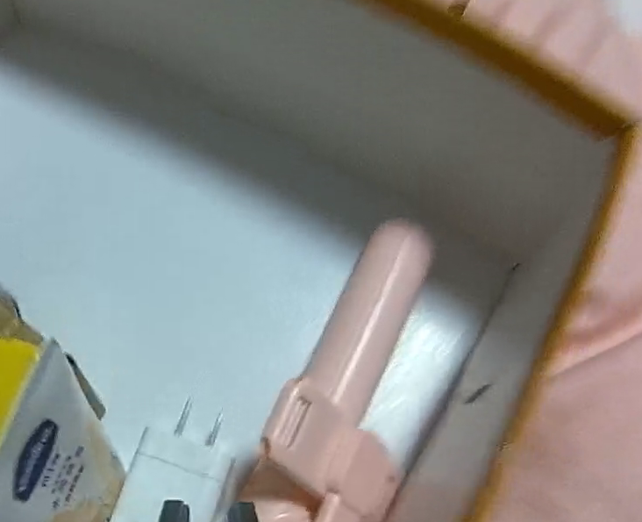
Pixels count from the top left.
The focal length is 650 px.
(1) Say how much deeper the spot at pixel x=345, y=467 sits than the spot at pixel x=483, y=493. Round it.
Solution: 0.07m
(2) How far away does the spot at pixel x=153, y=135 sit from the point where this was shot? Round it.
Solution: 0.30m
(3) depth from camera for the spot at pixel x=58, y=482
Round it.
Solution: 0.15m
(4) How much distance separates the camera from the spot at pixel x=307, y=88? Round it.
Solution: 0.27m
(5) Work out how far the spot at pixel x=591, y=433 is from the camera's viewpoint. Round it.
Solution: 0.24m
